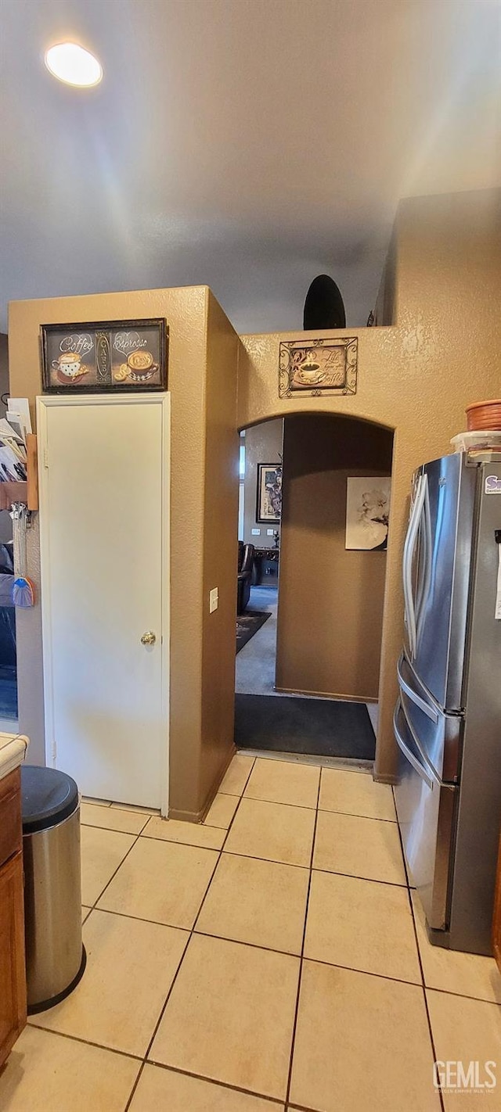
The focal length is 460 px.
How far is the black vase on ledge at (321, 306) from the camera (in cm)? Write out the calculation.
Edge pixels: (324, 274), (324, 330)
Real size: about 35.2 cm
Apparent size = 330 - 274 = 56 px
Distance from the camera = focal length * real size / apparent size = 460 * 35.2 / 56 = 289.1 cm
